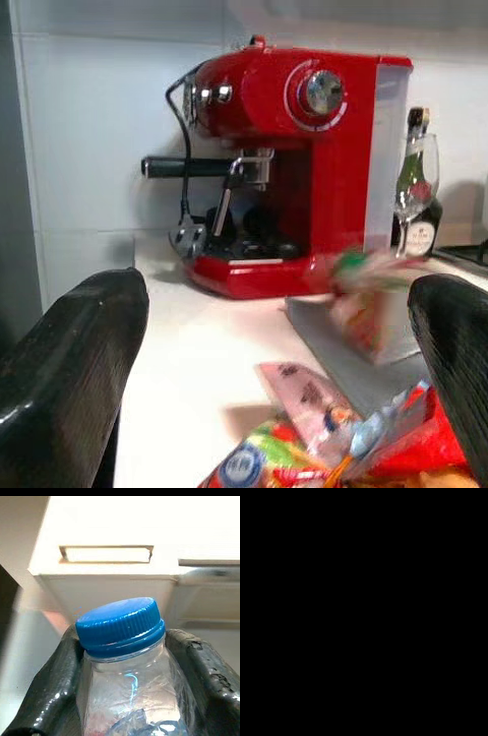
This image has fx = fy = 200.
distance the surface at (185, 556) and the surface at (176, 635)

37.3 cm

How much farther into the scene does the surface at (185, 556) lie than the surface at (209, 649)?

34.3 cm

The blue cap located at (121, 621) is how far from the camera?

6.5 cm

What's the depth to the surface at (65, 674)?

6.1 cm

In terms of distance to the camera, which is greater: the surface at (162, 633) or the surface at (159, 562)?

The surface at (159, 562)

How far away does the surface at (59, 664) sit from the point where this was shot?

6.5 cm

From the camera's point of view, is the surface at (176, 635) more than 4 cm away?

Yes

